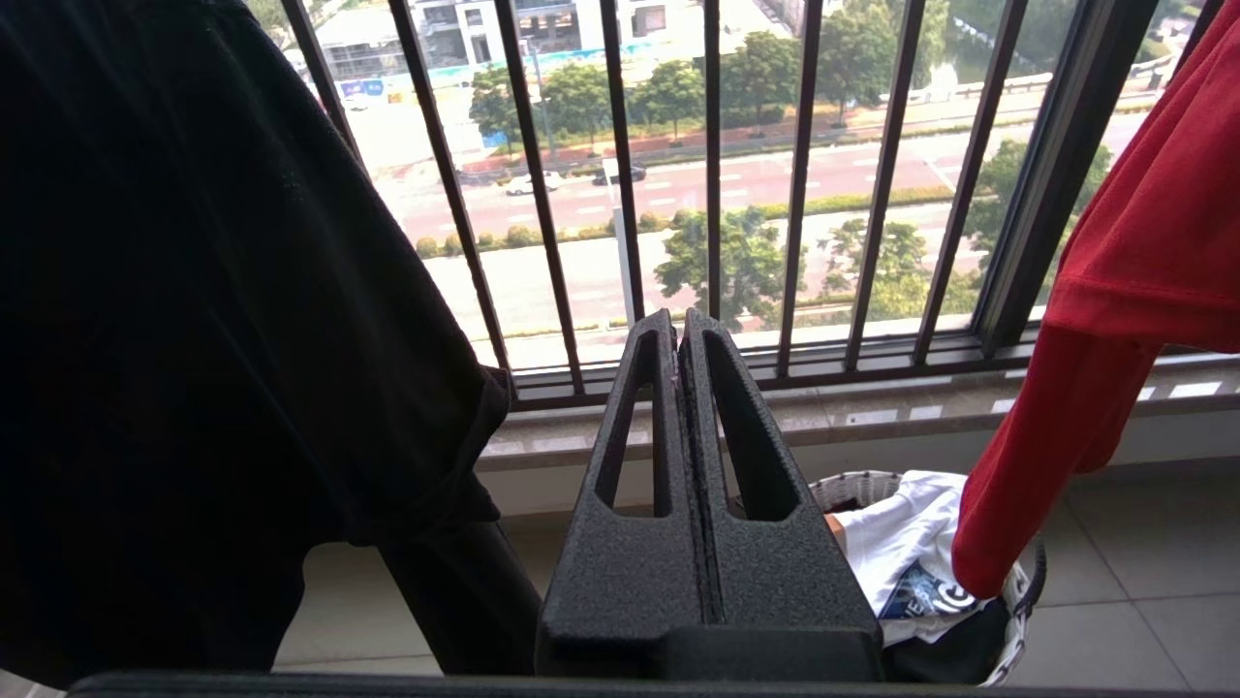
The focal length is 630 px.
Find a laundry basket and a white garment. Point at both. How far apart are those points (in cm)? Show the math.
Laundry basket: pixel (867, 486), depth: about 102.3 cm
White garment: pixel (897, 531), depth: about 93.8 cm
Offset across the image: about 5.3 cm
Depth offset = 102.3 - 93.8 = 8.5 cm
Straight-line distance = sqrt(offset across the image^2 + depth offset^2) = sqrt(5.3^2 + 8.5^2) = 10.0 cm
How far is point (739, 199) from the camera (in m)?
1.01
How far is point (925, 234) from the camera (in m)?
1.06
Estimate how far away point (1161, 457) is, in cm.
126.7
